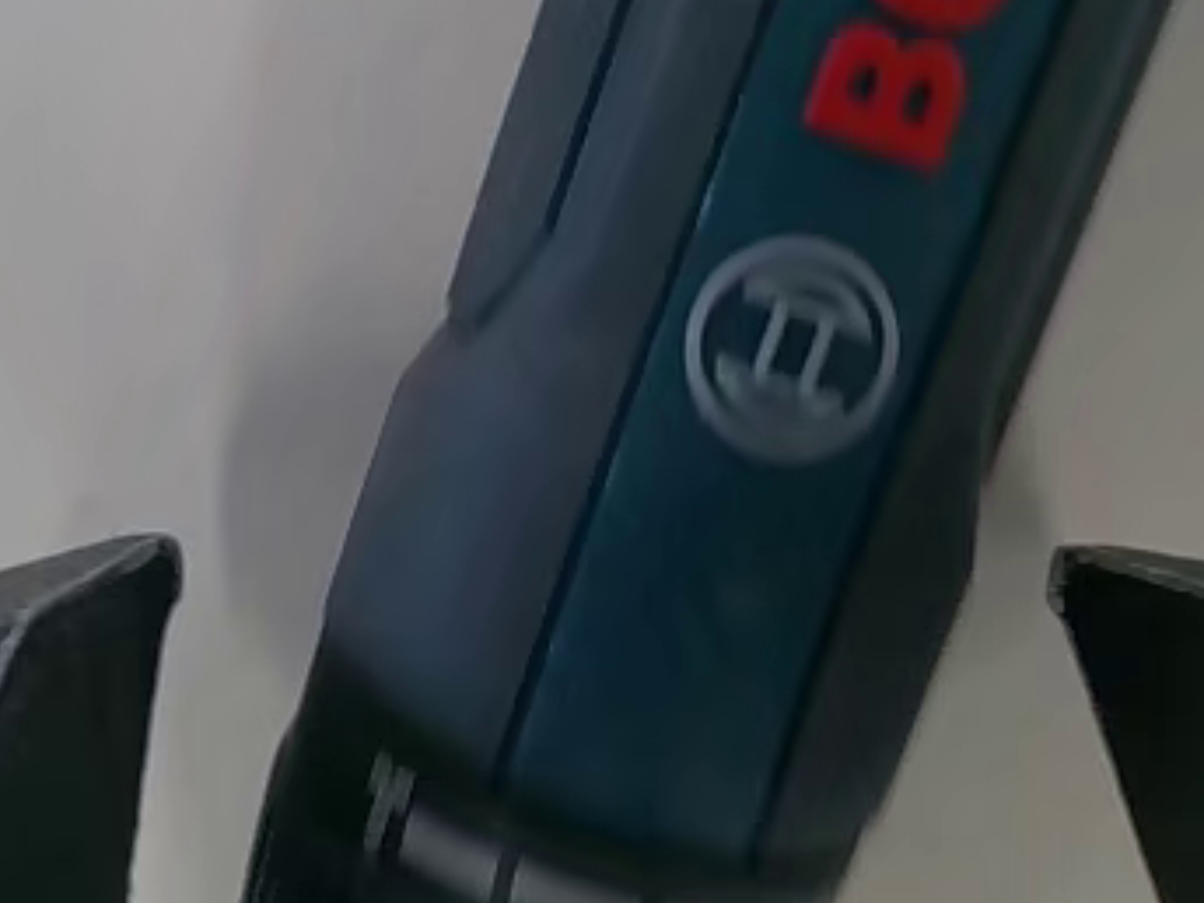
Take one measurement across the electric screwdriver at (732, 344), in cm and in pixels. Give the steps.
Physical size ≈ 3.4 cm
Endpoints: (463, 247), (996, 441)
Size in pixels = √((996 − 463)² + (441 − 247)²) = 567 px
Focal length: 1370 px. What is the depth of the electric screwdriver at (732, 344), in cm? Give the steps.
Depth = focal length × physical size / size in pixels = 1370 × 3.4 / 567 = 8.2 cm
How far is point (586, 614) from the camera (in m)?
0.078
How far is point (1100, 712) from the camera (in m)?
0.095
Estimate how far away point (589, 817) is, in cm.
8.0
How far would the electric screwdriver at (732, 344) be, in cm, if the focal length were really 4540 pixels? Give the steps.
Depth = focal length × physical size / size in pixels = 4540 × 3.4 / 567 = 27.2 cm
